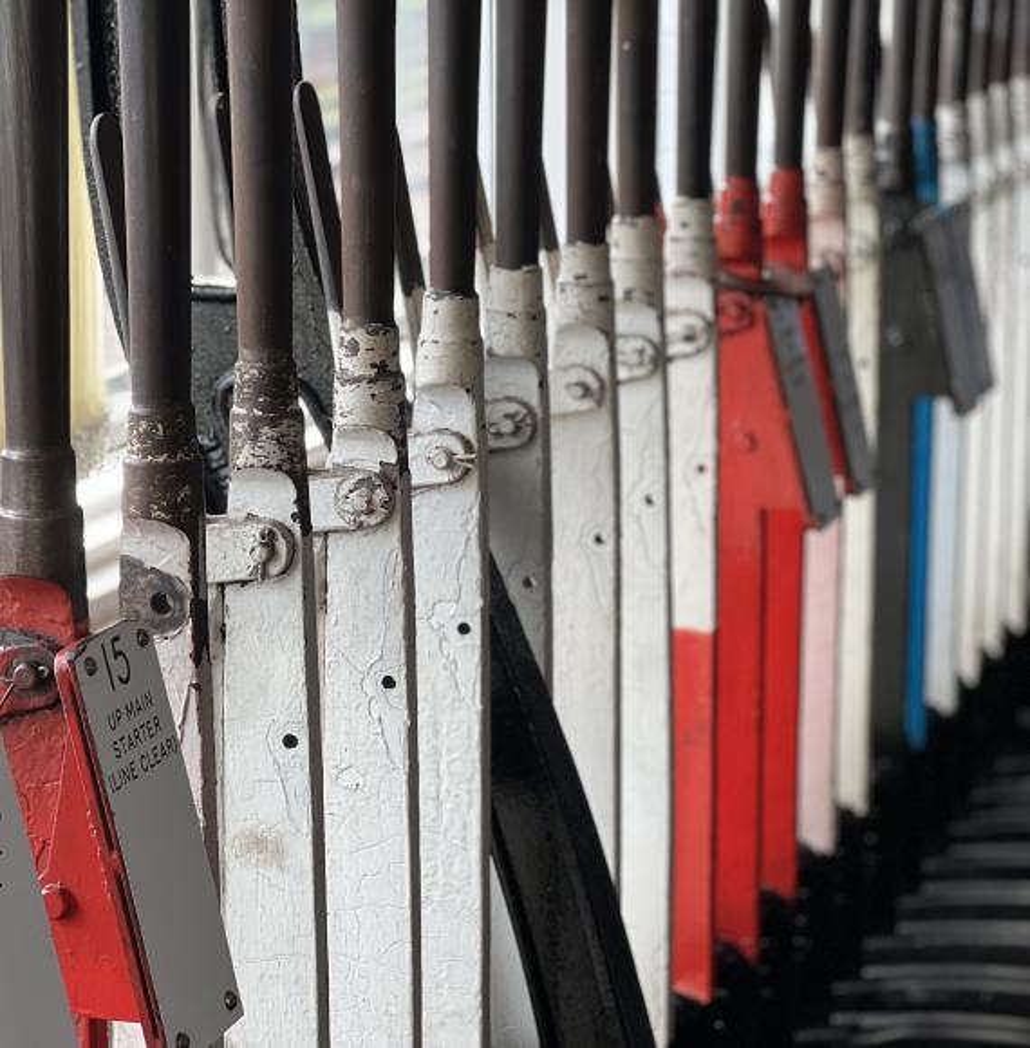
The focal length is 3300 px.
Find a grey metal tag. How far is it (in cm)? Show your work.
Position in the image: (156, 832)
Endpoints: (109, 629), (210, 1041)
Size in the image = sqrt((210 - 109)^2 + (1041 - 629)^2) = 424 px
Actual size: about 23.0 cm
Distance = focal length * actual size / size in the image = 3300 * 23.0 / 424 = 179.0 cm
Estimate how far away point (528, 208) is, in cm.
219.7
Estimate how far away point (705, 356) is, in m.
2.543
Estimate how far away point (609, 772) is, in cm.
237.7
